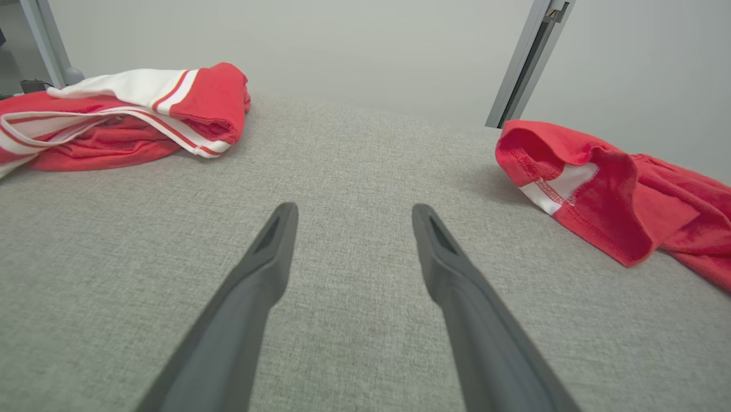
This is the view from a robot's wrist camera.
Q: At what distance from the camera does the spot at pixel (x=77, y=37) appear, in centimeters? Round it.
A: Around 61cm.
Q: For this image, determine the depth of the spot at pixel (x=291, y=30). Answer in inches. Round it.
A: Around 23in.
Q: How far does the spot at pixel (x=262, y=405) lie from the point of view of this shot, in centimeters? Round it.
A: Around 13cm.
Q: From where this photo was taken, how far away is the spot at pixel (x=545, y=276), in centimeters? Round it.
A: Around 19cm.
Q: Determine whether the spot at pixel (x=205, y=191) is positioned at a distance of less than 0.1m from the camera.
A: No.
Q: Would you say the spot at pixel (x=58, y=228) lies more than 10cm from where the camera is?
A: Yes.
